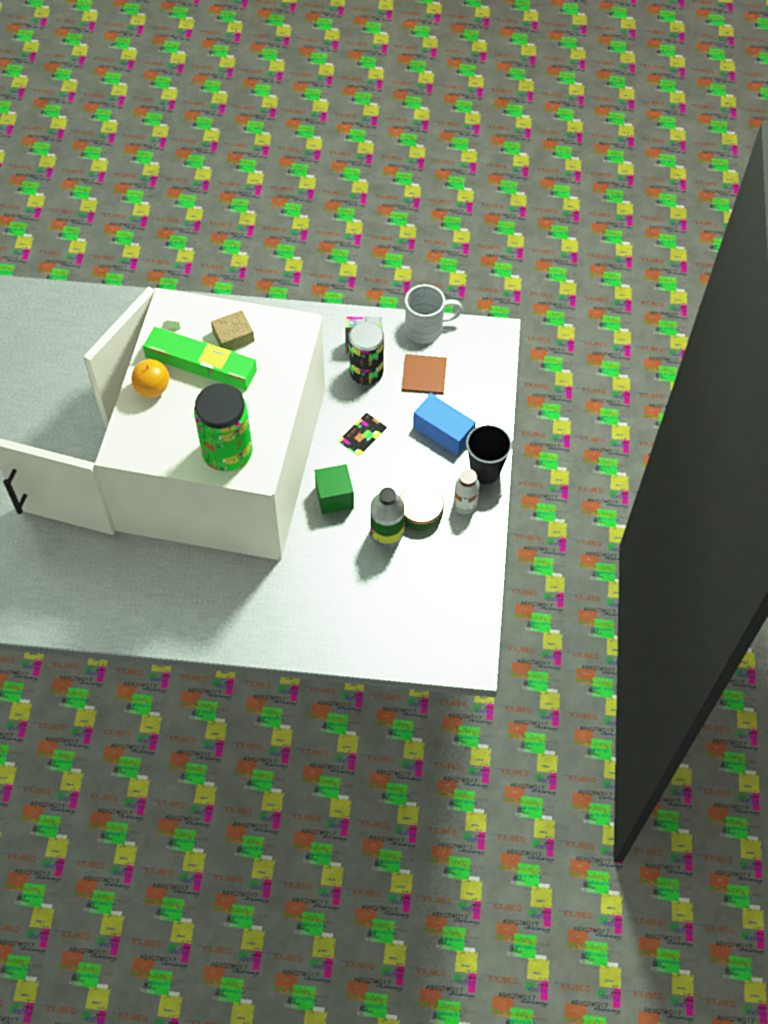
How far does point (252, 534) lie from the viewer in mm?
2423

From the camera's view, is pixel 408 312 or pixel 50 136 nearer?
pixel 408 312

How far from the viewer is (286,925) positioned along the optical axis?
3071 mm

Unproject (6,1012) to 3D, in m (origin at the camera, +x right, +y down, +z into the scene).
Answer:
(-0.807, 1.070, 2.975)

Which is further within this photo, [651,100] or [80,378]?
[651,100]

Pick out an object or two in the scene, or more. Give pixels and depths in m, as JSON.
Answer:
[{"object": "block", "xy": [443, 423], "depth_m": 2.575}, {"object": "can", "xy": [366, 353], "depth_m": 2.580}]

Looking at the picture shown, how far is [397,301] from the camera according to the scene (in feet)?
12.856

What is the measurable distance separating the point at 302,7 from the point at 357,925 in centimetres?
292.3

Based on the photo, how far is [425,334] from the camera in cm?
270.0

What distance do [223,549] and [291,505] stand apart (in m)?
0.145

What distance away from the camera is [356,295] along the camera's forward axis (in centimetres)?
392.7

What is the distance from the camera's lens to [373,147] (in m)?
4.203

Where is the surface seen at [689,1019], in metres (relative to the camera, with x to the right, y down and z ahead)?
(0.655, 1.088, 2.982)

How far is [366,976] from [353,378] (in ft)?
4.303

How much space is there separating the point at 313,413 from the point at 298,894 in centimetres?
116.7

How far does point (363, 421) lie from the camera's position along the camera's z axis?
103.74 inches

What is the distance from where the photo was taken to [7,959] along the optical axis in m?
3.029

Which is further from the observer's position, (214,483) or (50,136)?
(50,136)
